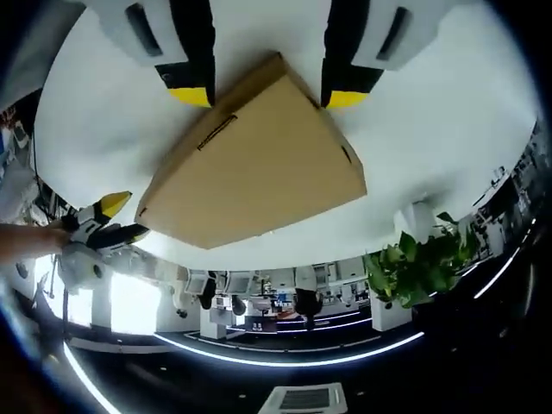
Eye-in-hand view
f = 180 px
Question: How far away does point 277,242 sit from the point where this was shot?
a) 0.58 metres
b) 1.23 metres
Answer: a

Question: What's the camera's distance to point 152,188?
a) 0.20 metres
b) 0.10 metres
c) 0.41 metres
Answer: a

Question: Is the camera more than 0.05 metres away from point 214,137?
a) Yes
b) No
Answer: a

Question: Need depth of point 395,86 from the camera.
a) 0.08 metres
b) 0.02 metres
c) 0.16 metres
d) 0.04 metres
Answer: c

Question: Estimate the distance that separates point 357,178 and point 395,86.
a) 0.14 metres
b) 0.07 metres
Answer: a

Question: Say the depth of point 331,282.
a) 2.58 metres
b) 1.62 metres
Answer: a

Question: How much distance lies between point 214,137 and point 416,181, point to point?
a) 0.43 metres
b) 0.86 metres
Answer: a

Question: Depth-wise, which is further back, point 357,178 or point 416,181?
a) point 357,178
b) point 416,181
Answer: b

